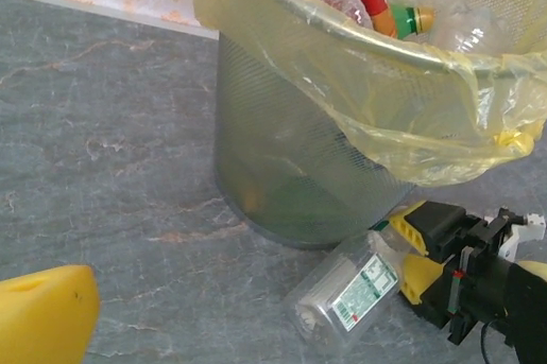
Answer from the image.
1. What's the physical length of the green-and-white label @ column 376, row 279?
0.063 meters
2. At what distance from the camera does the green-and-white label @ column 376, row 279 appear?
0.369 meters
